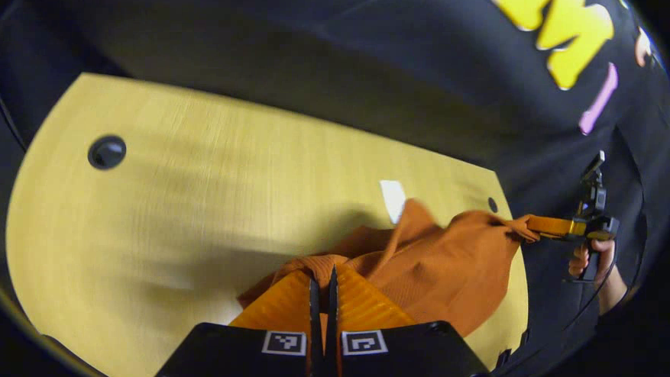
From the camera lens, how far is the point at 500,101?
34.0cm

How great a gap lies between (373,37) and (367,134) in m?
0.234

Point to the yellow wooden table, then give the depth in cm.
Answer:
(183, 191), 25.6 cm

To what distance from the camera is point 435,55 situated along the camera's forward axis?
247mm

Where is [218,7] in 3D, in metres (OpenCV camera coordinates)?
(-0.116, -0.202, 0.158)

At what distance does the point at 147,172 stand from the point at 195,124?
0.103 m

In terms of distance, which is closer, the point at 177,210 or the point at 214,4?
the point at 214,4

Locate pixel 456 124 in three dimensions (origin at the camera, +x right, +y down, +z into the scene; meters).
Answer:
(0.231, -0.132, 0.405)

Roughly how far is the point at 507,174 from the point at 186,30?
3.088 ft

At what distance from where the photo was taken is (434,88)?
0.311 meters

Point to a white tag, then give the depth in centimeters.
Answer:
(391, 200), 40.8 centimeters

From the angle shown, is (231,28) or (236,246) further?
(236,246)

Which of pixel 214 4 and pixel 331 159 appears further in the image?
pixel 331 159

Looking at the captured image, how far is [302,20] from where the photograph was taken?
194mm

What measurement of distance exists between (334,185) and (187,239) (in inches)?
8.62

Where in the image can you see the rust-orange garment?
(428, 263)

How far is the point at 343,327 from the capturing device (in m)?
0.084

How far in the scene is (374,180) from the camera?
404mm

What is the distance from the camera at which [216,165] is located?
287 millimetres

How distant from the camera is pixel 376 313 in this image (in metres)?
0.092
